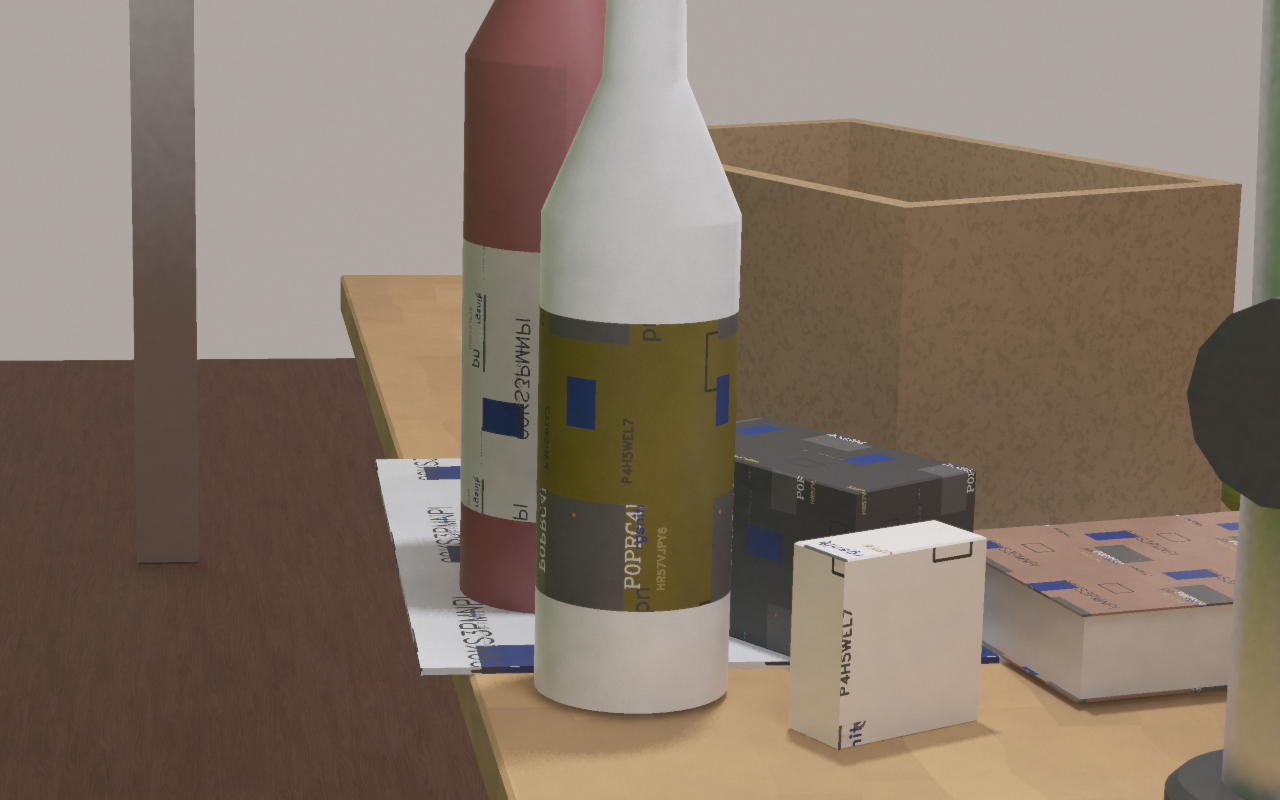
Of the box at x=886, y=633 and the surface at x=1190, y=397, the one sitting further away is the box at x=886, y=633.
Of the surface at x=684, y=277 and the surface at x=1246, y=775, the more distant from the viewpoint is the surface at x=684, y=277.
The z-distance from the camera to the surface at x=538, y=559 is 43.1 inches.
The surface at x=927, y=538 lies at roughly 42.0 inches from the camera.
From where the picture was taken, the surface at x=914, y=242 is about 48.5 inches away.
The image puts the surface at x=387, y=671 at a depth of 146.9 inches.
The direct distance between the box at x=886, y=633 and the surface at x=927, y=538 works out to 1.6 inches.
